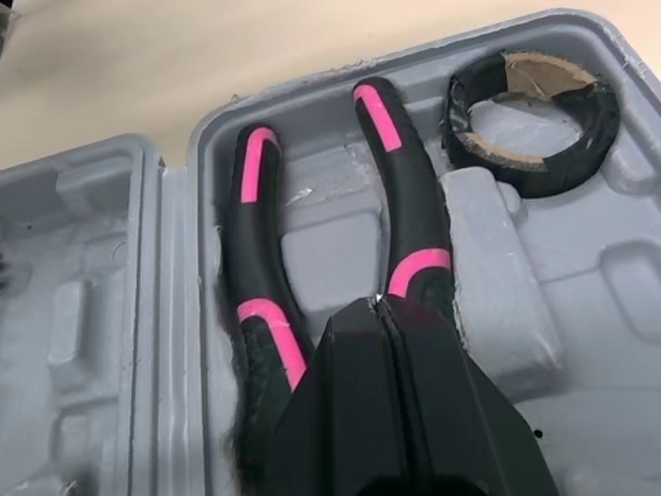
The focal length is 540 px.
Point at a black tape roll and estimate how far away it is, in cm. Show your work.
Location: (534, 75)
Edge pixels: (449, 85), (605, 155)
Apparent size = sqrt((605 - 449)**2 + (155 - 85)**2) = 171 px
Real size ~ 4.5 cm
Distance = focal length * real size / apparent size = 540 * 4.5 / 171 = 14.2 cm
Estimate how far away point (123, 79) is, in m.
0.22
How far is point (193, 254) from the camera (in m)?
0.14
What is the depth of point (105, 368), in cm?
13.4
